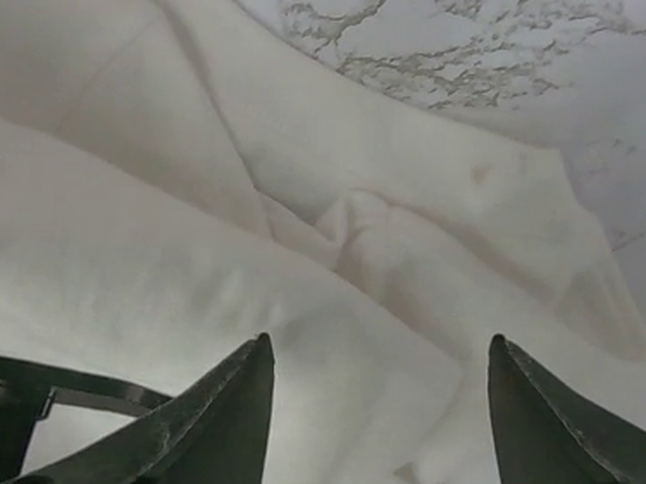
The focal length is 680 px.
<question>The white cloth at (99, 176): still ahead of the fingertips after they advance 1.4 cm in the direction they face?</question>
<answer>Yes.</answer>
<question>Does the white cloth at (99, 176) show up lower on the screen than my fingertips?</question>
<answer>No.</answer>
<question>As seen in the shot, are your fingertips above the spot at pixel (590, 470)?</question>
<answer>Yes.</answer>
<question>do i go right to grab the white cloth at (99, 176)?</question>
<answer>No.</answer>
